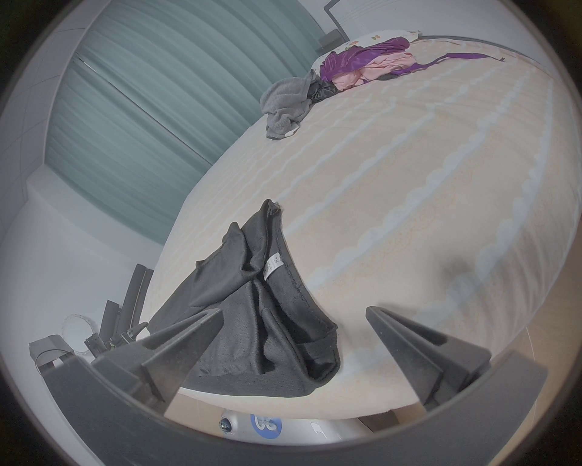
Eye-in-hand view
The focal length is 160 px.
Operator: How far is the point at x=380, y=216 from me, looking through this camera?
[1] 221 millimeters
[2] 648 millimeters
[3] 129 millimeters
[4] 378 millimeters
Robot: [3] 129 millimeters
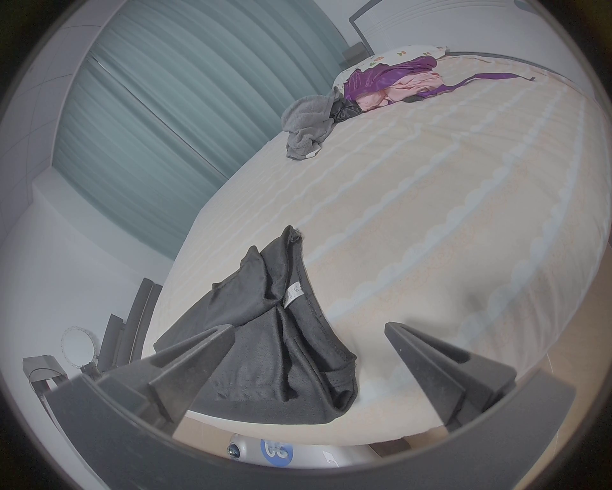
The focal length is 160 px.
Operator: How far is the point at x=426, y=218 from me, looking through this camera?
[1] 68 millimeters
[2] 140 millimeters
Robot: [2] 140 millimeters
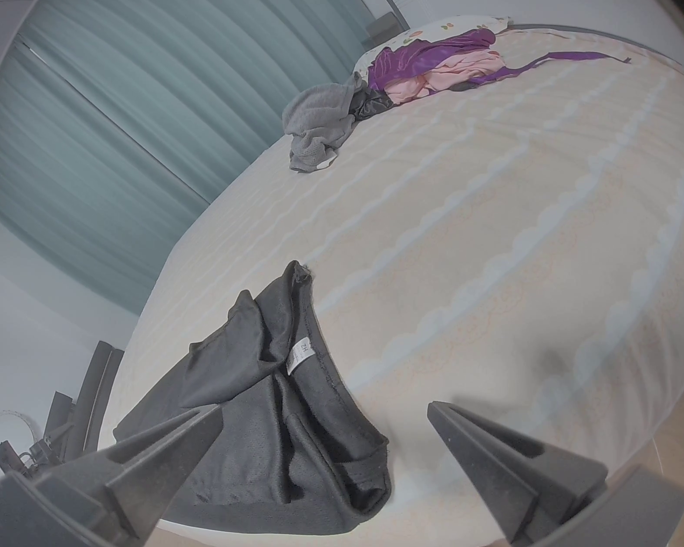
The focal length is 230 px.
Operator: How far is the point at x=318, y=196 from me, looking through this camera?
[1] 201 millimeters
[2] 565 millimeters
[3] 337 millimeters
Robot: [3] 337 millimeters
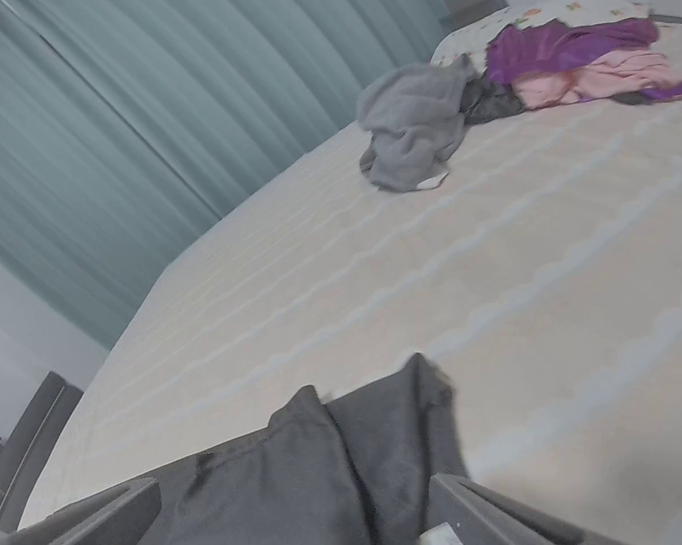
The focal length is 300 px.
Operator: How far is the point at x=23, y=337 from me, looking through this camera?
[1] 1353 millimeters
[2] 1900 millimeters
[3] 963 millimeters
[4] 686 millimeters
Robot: [1] 1353 millimeters
